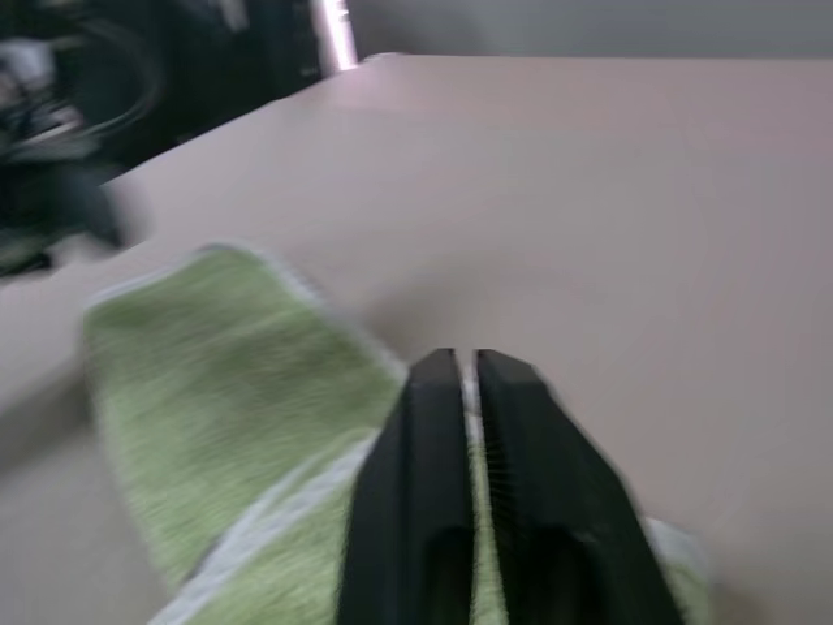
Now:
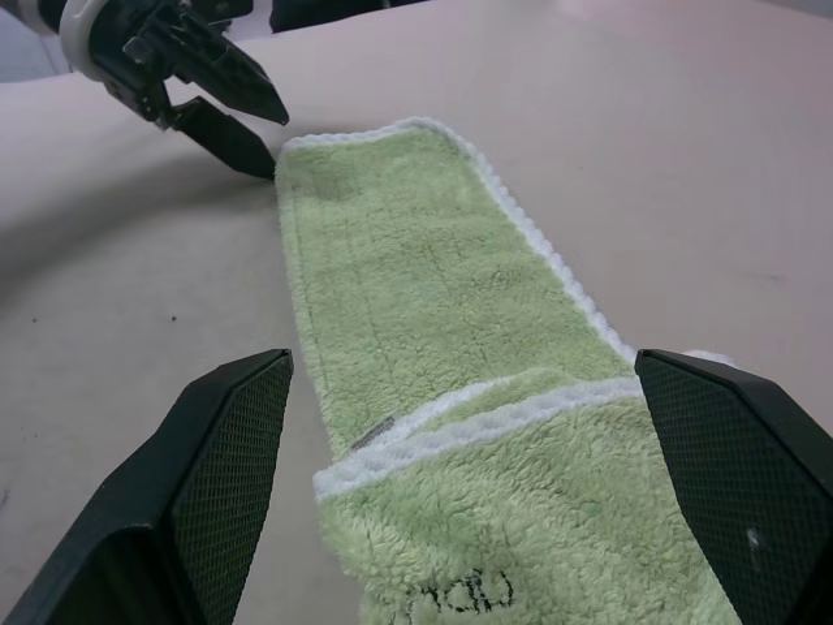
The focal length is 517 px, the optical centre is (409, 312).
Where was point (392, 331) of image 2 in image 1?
[211, 450]
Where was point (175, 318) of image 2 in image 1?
out of view
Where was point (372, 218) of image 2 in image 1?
[179, 348]
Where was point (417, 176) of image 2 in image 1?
[216, 295]
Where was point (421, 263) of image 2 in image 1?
[230, 375]
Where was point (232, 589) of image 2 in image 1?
on the gripper
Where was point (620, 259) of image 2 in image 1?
[413, 307]
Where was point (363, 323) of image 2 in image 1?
[183, 453]
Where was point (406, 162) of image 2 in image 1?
[205, 285]
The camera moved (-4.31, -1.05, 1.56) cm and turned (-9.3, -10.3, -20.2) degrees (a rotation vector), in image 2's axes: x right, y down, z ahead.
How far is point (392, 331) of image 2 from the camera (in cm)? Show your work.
In image 1: (211, 450)
Lens distortion: small
Without the rotation = (211, 450) rotated by (9.3, 10.3, 20.2) degrees = (295, 305)
Shift in x = 295 - 392 = -97 px
Pixels from centre = 295 - 409 = -114 px
Depth = (focal length * move right - pixels from centre * move ahead) / shift = (517 * (-4.31) - (-114) * 1.56) / (-97) = (-2228.27 - (-177.84)) / (-97) = -2050.43 / (-97) = 21.1 cm
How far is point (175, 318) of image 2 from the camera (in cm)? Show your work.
In image 1: out of view, so can't triangulate
Estimated depth ≈ 23.1 cm
